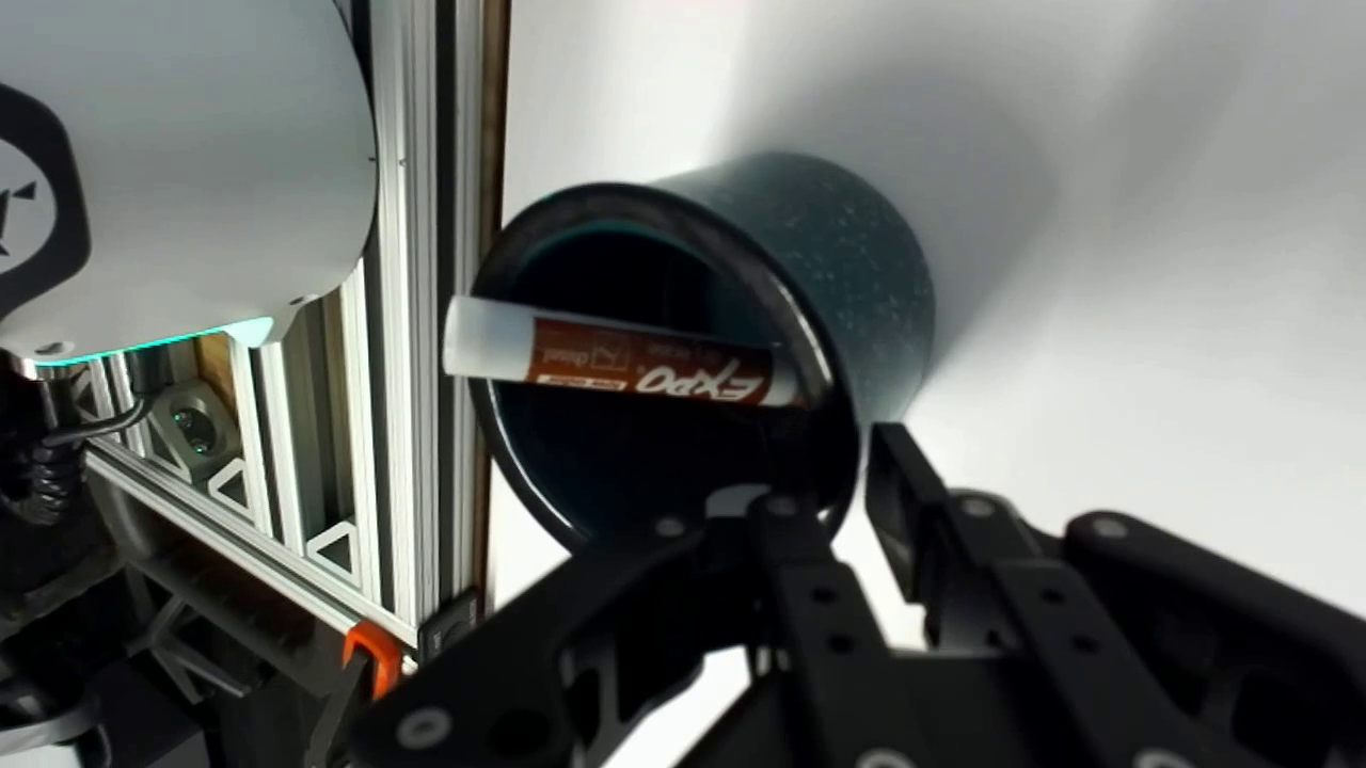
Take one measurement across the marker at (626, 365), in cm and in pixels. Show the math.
Real span ≈ 1.7 cm
Endpoints: (623, 393), (631, 324)
Span in pixels = √((631 − 623)² + (393 − 324)²) = 69 px
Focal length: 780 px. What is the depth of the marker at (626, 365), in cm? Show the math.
Depth = focal length × real span / span in pixels = 780 × 1.7 / 69 = 19.2 cm
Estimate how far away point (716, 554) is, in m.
0.123
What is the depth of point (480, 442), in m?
0.349
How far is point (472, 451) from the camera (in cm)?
34.7
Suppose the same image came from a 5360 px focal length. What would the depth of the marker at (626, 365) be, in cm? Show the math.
Depth = focal length × real span / span in pixels = 5360 × 1.7 / 69 = 132.1 cm
